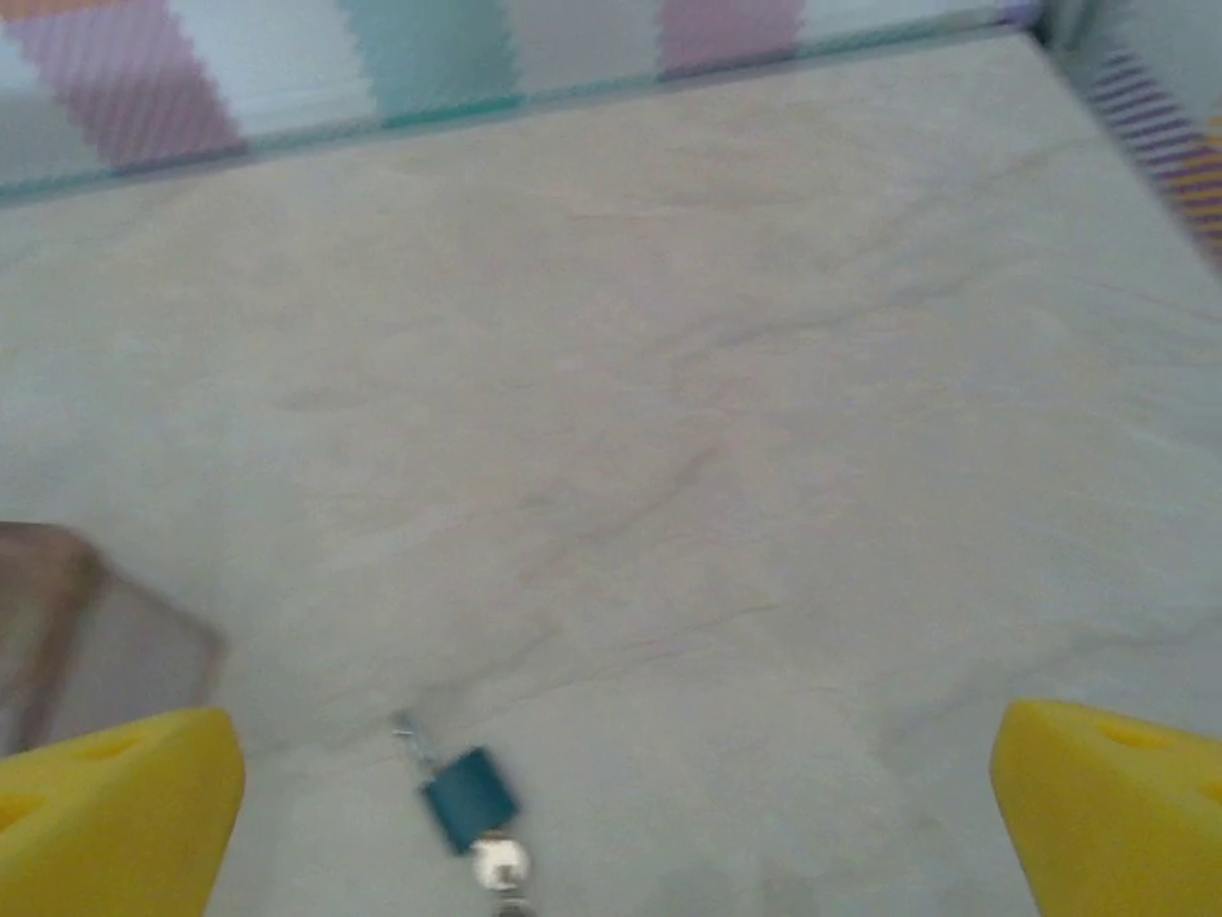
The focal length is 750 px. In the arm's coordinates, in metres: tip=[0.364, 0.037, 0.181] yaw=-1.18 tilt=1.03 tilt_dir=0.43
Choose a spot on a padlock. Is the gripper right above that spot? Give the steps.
Padlock: pixel (468, 797)
Spot straight below the gripper: (655, 863)
Gap right in the image ≈ -0.059 m
Gap up in the image ≈ 0.019 m
Image right, in the arm's axes = (cos(yaw), sin(yaw)) = (cos(-1.18), sin(-1.18)) = (0.381, -0.925)
Image up, in the arm's axes = (-sin(yaw), cos(yaw)) = (0.925, 0.381)
Move = gap right × image right + gap up × image up = -0.059 × (0.381, -0.925) + 0.019 × (0.925, 0.381) = (-0.005, 0.062) m
Target = tip + move = (0.364, 0.037) + (-0.005, 0.062) = (0.359, 0.099) m
Distance to move = √((-0.005)² + 0.062²) = 0.062 m
Lined up (within 0.02 m)? 0.062 ≥ 0.02, so no
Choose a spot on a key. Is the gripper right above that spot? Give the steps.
Key: pixel (501, 866)
Spot straight below the gripper: (655, 863)
Gap right in the image ≈ -0.049 m
Gap up in the image ≈ 0.000 m
Image right, in the arm's axes = (cos(yaw), sin(yaw)) = (cos(-1.18), sin(-1.18)) = (0.381, -0.925)
Image up, in the arm's axes = (-sin(yaw), cos(yaw)) = (0.925, 0.381)
Move = gap right × image right + gap up × image up = -0.049 × (0.381, -0.925) + 0.000 × (0.925, 0.381) = (-0.019, 0.045) m
Target = tip + move = (0.364, 0.037) + (-0.019, 0.045) = (0.345, 0.082) m
Distance to move = √((-0.019)² + 0.045²) = 0.049 m
Lined up (within 0.02 m)? 0.049 ≥ 0.02, so no
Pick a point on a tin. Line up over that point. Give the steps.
Tin: pixel (67, 640)
Spot straight below the gripper: (655, 863)
Gap right in the image ≈ -0.158 m
Gap up in the image ≈ 0.050 m
Image right, in the arm's axes = (cos(yaw), sin(yaw)) = (cos(-1.18), sin(-1.18)) = (0.381, -0.925)
Image up, in the arm's axes = (-sin(yaw), cos(yaw)) = (0.925, 0.381)
Move = gap right × image right + gap up × image up = -0.158 × (0.381, -0.925) + 0.050 × (0.925, 0.381) = (-0.014, 0.165) m
Target = tip + move = (0.364, 0.037) + (-0.014, 0.165) = (0.350, 0.202) m
Distance to move = √((-0.014)² + 0.165²) = 0.166 m
Lined up before moving (within 0.02 m)? 0.166 ≥ 0.02, so no
